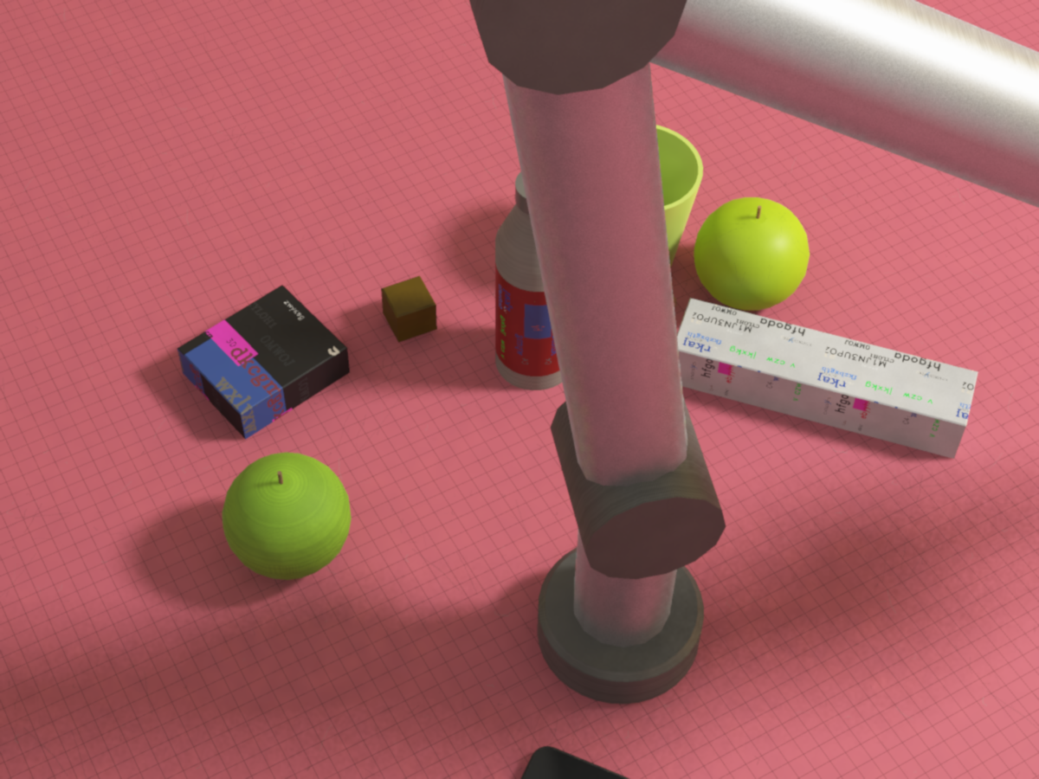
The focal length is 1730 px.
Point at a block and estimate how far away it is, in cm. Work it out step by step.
Pixel: (409, 308)
Edge pixels: (400, 282), (418, 335)
Apparent size = sqrt((418 - 400)**2 + (335 - 282)**2) = 56 px
True size ~ 3.7 cm
Depth = focal length * true size / apparent size = 1730 * 3.7 / 56 = 114.3 cm
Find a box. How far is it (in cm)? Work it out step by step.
Pixel: (264, 361)
Edge pixels: (206, 397), (321, 323)
Apparent size = sqrt((321 - 206)**2 + (397 - 323)**2) = 137 px
True size ~ 8.9 cm
Depth = focal length * true size / apparent size = 1730 * 8.9 / 137 = 112.4 cm
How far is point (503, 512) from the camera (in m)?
1.082
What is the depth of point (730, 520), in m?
1.080
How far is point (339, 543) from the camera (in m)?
1.025
